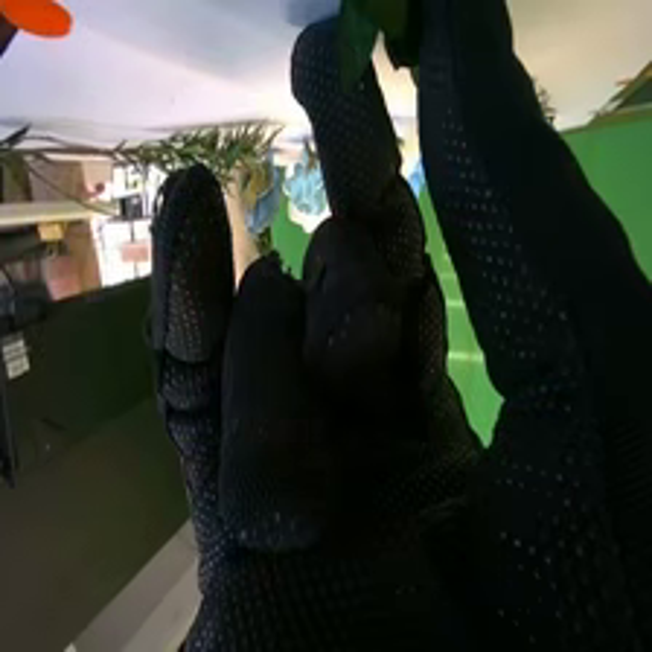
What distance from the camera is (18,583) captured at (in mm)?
548

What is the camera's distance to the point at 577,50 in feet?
0.507

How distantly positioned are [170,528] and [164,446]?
11.3 centimetres

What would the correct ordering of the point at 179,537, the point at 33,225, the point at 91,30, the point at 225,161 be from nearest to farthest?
the point at 91,30, the point at 225,161, the point at 33,225, the point at 179,537

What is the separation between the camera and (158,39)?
0.097 meters

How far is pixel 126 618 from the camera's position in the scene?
9.945 feet

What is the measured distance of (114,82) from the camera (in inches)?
4.64

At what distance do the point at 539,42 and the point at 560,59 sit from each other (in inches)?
1.35

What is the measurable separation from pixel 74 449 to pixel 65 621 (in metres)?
0.176

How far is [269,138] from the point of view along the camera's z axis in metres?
0.207

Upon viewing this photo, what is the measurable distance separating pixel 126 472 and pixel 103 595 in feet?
0.450

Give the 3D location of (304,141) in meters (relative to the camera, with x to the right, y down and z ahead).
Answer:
(-0.019, -0.076, 0.243)

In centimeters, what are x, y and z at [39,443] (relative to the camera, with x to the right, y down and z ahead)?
(-51.1, 12.0, 57.4)

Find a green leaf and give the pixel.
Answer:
(356, 42)

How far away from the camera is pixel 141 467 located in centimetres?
72.9

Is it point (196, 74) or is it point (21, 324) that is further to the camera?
point (21, 324)

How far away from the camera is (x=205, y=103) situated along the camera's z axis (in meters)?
0.148
